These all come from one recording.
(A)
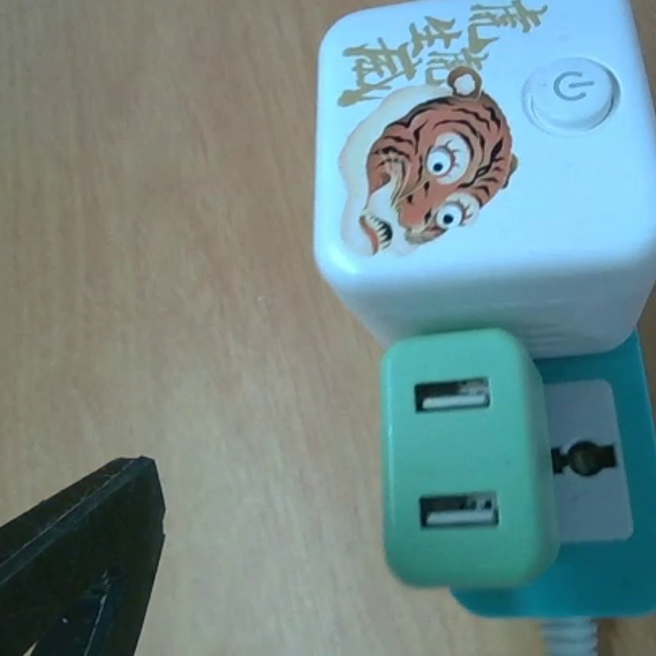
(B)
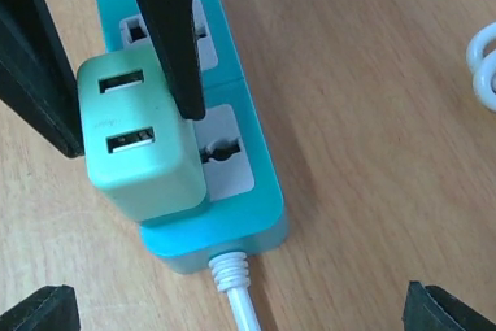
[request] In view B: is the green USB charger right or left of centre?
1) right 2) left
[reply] 2)
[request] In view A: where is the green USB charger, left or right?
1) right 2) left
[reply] 1)
